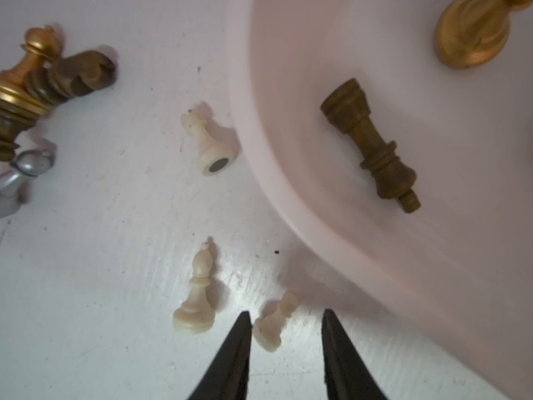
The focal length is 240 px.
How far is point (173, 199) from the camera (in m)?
0.13
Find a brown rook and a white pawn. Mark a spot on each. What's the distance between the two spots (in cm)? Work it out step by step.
Brown rook: at (367, 142), depth: about 9.8 cm
White pawn: at (272, 325), depth: about 12.4 cm
Offset across the image: about 9.4 cm
Depth offset = 12.4 - 9.8 = 2.6 cm
Distance = sqrt(offset across the image^2 + depth offset^2) = sqrt(9.4^2 + 2.6^2) = 9.8 cm
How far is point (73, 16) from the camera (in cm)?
12.8
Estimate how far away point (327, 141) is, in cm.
11.3
